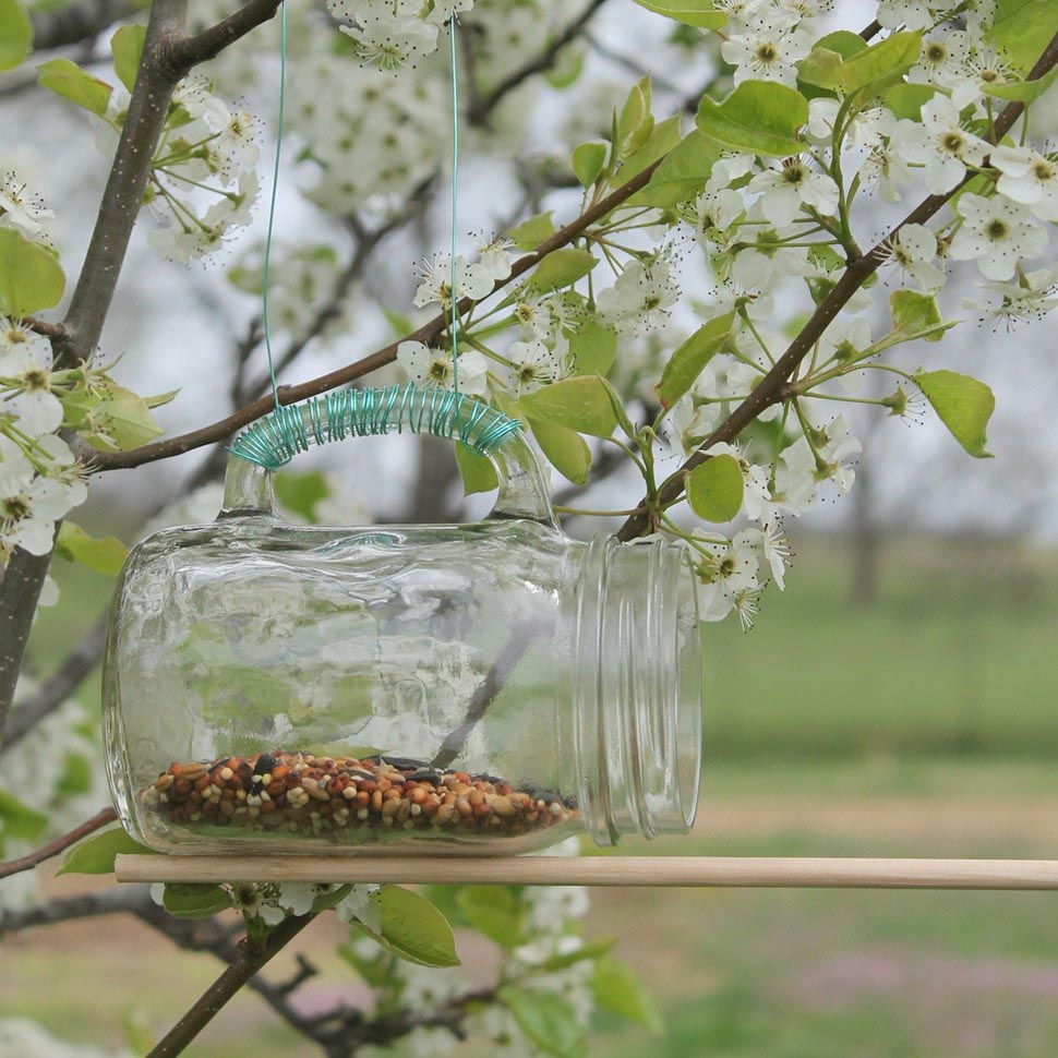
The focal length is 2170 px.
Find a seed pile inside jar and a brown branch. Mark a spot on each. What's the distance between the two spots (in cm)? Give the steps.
Seed pile inside jar: at (351, 798), depth: about 47.7 cm
Brown branch: at (373, 360), depth: about 52.7 cm
Gap across the image: about 10.0 cm
Depth gap = 52.7 - 47.7 = 5.0 cm
Distance = sqrt(gap across the image^2 + depth gap^2) = sqrt(10.0^2 + 5.0^2) = 11.2 cm
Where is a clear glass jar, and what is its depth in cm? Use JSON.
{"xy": [400, 683], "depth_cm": 48.7}
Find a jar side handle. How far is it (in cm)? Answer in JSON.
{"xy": [387, 419], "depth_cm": 50.1}
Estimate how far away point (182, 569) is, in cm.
49.6
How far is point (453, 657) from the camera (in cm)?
48.6
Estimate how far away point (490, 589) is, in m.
0.491
